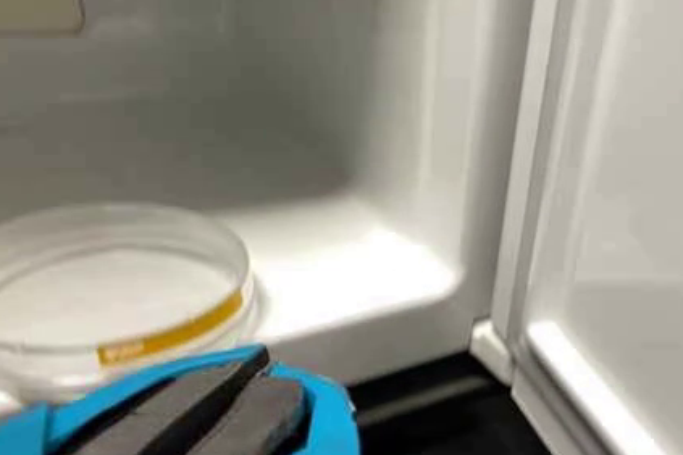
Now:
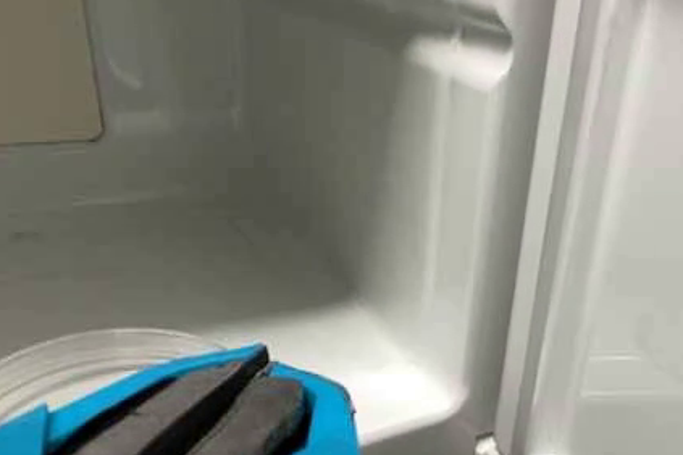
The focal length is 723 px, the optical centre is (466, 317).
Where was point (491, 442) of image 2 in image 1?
[488, 325]
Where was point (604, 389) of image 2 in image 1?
[603, 248]
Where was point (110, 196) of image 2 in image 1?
[93, 93]
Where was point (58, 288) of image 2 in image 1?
[45, 178]
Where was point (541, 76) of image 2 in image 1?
out of view
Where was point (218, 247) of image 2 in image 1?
[206, 142]
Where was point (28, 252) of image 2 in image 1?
[12, 146]
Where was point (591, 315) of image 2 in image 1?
[591, 173]
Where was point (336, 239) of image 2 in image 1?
[327, 131]
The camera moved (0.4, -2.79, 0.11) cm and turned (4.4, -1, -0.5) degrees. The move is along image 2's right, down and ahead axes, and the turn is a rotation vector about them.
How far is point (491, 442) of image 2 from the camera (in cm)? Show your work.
Match in image 1: (488, 325)
Lens distortion: small
With the camera's turn undone = (488, 325) rotated by (-4.4, 1, 0.5) degrees = (500, 381)
Disparity in y = 381 - 442 = -61 px
Pixels from centre = 381 - 317 = 64 px
Depth = (focal length * move down - pixels from centre * move ahead) / disparity = (723 * (-2.79) - 64 * 0.11) / (-61) = (-2017.17 - 7.04) / (-61) = -2024.21 / (-61) = 33.2 cm
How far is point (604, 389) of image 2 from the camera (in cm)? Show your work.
Match in image 1: (603, 248)
Lens distortion: small
With the camera's turn undone = (603, 248) rotated by (-4.4, 1, 0.5) degrees = (616, 305)
Disparity in y = 305 - 389 = -84 px
Pixels from centre = 305 - 317 = -12 px
Depth = (focal length * move down - pixels from centre * move ahead) / disparity = (723 * (-2.79) - (-12) * 0.11) / (-84) = (-2017.17 - (-1.32)) / (-84) = -2015.85 / (-84) = 24.0 cm
